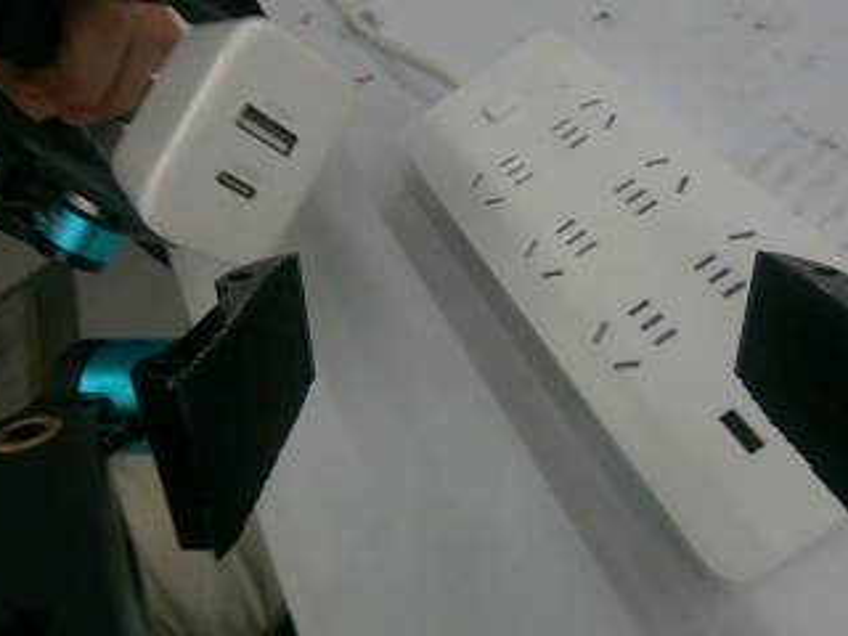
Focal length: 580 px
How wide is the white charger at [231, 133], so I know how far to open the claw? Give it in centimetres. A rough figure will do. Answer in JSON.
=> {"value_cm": 5}
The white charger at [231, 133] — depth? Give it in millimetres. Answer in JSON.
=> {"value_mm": 143}
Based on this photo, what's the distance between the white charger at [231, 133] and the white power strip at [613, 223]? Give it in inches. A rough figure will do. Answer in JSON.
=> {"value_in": 5}
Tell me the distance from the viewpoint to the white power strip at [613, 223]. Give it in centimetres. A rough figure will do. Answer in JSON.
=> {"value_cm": 20}
